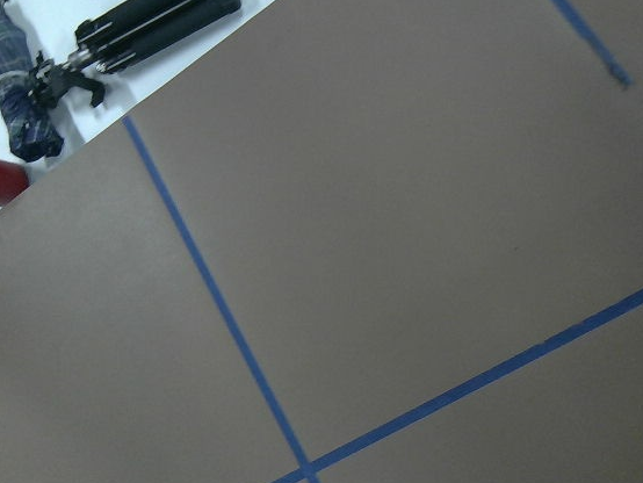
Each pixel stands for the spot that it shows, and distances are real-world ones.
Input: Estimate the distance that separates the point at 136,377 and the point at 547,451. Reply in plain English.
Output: As the crow flies, the point at 136,377 to the point at 547,451 is 38.3cm.
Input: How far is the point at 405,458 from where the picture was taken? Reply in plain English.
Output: In this image, the depth of the point at 405,458 is roughly 45.9cm.
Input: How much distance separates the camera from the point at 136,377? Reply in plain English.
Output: The point at 136,377 is at a depth of 54.1cm.
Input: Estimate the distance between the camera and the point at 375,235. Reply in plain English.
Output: In camera coordinates, the point at 375,235 has a depth of 47.5cm.
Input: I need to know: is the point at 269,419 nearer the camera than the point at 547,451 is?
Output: no
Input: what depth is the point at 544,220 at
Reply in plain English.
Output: The point at 544,220 appears at a camera distance of 43.4cm.
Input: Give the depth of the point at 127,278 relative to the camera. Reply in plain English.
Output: The point at 127,278 appears at a camera distance of 55.0cm.
